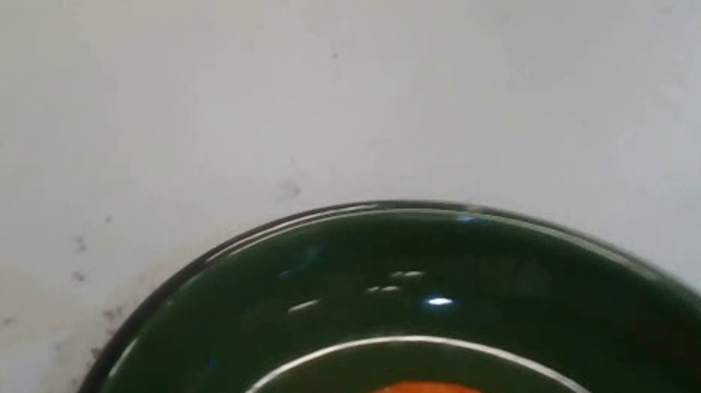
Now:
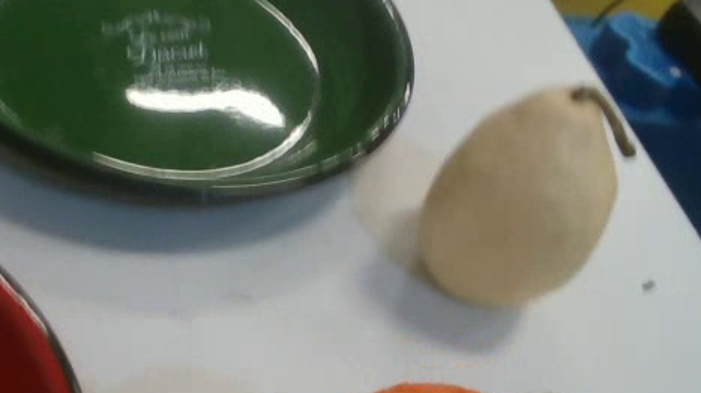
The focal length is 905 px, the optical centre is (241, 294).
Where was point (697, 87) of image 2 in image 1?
out of view
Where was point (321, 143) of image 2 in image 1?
out of view
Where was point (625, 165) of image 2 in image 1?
out of view
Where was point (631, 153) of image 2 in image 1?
out of view
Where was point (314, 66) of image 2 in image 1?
out of view
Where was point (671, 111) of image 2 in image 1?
out of view
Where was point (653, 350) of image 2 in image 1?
out of view
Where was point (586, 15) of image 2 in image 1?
out of view
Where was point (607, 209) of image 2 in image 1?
out of view
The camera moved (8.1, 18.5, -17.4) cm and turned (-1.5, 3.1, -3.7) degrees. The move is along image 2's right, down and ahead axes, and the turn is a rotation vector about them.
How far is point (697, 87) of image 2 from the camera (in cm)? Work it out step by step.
Match in image 1: out of view, so can't triangulate
Depth by eye: about 92.2 cm
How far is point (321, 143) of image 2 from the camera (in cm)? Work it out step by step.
Match in image 1: out of view, so can't triangulate
Depth by eye: about 39.8 cm
